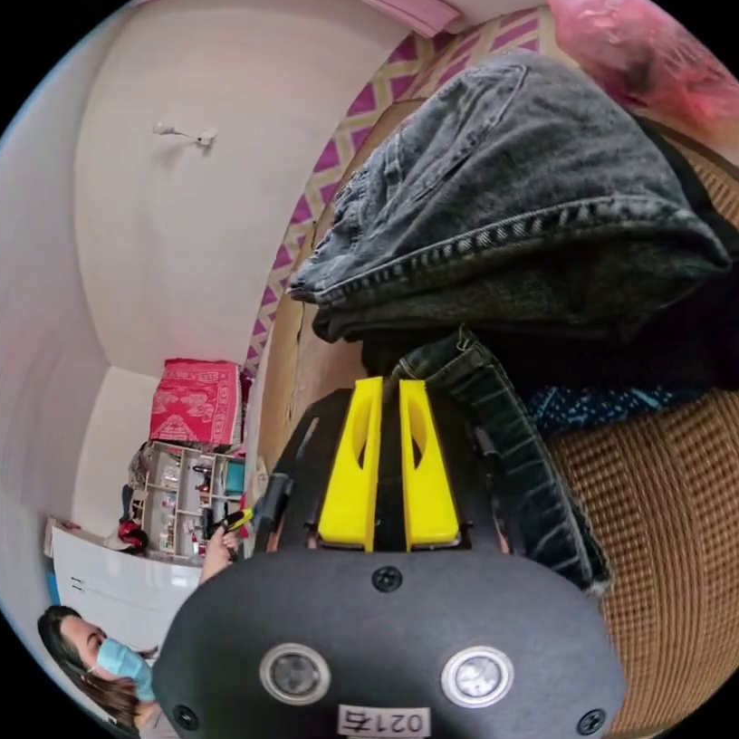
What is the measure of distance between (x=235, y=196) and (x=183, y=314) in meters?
1.410

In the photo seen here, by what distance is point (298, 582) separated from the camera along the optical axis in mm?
41

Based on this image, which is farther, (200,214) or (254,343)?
(254,343)

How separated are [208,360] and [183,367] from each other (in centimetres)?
34.8

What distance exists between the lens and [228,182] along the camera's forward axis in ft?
4.459

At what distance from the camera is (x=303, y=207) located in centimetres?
157.3

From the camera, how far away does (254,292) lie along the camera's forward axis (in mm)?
2164

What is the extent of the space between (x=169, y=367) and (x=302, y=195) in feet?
8.582

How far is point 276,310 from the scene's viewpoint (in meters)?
2.297

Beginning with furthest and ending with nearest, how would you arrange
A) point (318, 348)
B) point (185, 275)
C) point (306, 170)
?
point (185, 275)
point (306, 170)
point (318, 348)

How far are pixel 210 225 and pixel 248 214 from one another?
1.111 feet

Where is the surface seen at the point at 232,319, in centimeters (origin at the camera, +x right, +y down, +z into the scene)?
(-139.7, -51.3, 240.3)

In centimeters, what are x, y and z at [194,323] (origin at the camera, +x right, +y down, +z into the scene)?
(-187.3, -49.5, 238.7)

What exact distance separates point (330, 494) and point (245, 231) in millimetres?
2162

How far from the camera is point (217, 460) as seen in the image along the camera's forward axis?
2.738m

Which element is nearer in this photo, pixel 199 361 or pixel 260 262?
pixel 260 262

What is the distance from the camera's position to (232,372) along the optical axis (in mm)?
2887

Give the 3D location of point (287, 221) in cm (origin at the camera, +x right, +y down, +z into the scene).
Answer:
(-61.2, -106.7, 165.8)

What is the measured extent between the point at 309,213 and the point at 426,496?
196.0 centimetres

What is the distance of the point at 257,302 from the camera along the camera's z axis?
226.1 cm

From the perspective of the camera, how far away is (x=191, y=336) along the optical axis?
8.267ft

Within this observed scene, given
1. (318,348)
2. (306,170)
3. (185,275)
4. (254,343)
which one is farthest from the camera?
(254,343)

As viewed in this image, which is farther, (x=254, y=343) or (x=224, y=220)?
(x=254, y=343)
